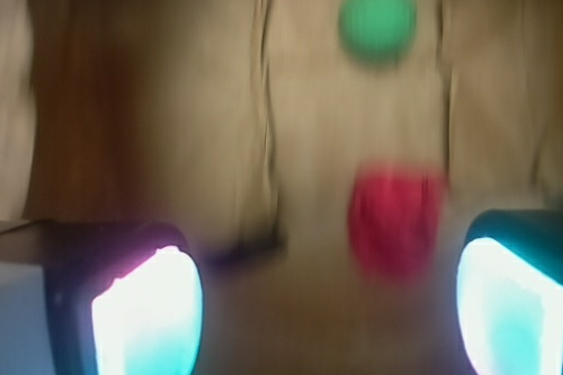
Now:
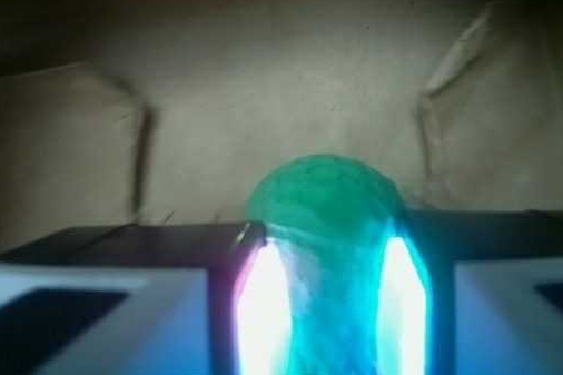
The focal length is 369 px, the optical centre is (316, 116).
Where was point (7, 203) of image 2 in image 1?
[169, 38]
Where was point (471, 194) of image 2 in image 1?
[462, 50]
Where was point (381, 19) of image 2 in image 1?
out of view
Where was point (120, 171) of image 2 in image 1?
[250, 21]
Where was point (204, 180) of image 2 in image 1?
[303, 30]
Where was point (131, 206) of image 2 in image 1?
[257, 44]
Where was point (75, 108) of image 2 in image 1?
out of view
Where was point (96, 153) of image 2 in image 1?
[234, 8]
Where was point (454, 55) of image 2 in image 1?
out of view
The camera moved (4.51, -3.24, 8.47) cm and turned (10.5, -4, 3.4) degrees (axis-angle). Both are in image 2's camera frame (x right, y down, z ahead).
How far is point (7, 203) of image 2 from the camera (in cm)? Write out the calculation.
Match in image 1: (169, 38)
Lens distortion: too large to triangulate
Estimated depth ~ 12.5 cm
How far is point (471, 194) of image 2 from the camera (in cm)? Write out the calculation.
Match in image 1: (462, 50)
Lens distortion: small
With the camera's turn undone = (462, 50) rotated by (-10.5, 4, -3.4) degrees = (487, 108)
Shift in y = 108 - 194 = -86 px
Pixels from centre = 108 - 116 = -8 px
Depth = (focal length * move down - pixels from centre * move ahead) / shift = (369 * (-3.24) - (-8) * 8.47) / (-86) = (-1195.56 - (-67.76)) / (-86) = -1127.8 / (-86) = 13.1 cm
